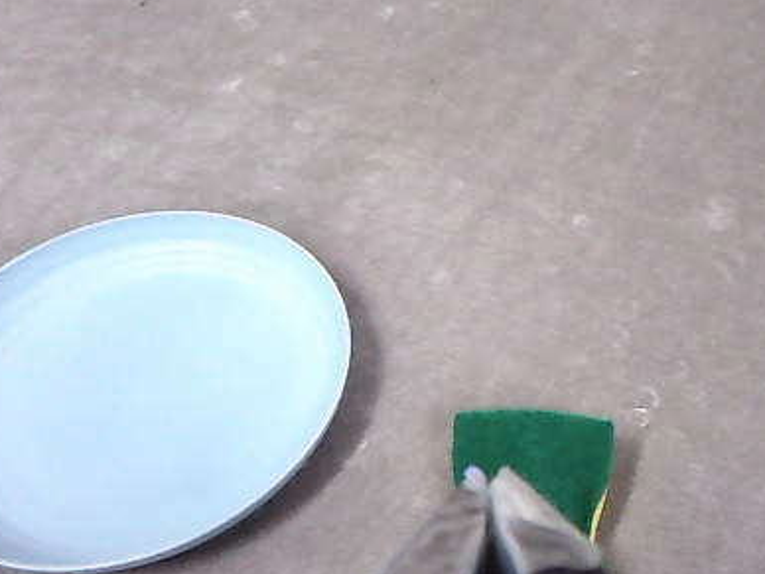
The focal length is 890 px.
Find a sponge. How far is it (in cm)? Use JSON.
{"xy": [560, 450], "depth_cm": 35.9}
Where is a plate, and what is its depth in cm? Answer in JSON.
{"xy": [131, 385], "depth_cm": 42.5}
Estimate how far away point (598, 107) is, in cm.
55.5
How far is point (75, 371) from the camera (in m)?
0.431
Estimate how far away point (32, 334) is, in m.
0.444
